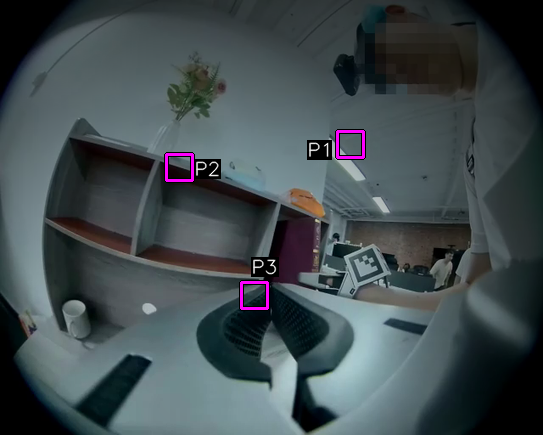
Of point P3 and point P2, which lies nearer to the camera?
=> Point P3.
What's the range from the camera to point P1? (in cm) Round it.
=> Around 180 cm.
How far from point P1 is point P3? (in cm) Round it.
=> Around 255 cm.
